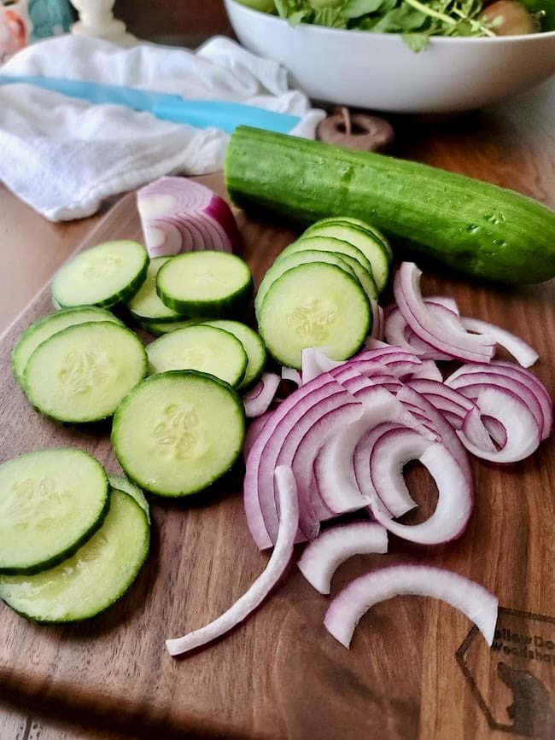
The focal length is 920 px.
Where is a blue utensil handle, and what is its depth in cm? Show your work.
Pixel: (222, 115)
Edges: (152, 108), (297, 122)
Span in pixels = sqrt((297 - 152)**2 + (122 - 108)**2) = 146 px
Physical span ~ 9.0 cm
Depth = focal length * physical span / span in pixels = 920 * 9.0 / 146 = 56.7 cm
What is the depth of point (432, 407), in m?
0.377
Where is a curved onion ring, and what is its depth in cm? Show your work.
Pixel: (411, 585)
Edges: (332, 601), (491, 594)
Span in pixels = sqrt((491 - 332)**2 + (601 - 594)**2) = 159 px
Physical span ~ 5.7 cm
Depth = focal length * physical span / span in pixels = 920 * 5.7 / 159 = 33.0 cm
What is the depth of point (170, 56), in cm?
61.5
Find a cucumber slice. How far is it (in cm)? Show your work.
Pixel: (178, 432)
Edges: (119, 461), (240, 399)
Span in pixels = sqrt((240 - 119)**2 + (461 - 399)**2) = 136 px
Physical span ~ 5.2 cm
Depth = focal length * physical span / span in pixels = 920 * 5.2 / 136 = 35.2 cm
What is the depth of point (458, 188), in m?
0.446
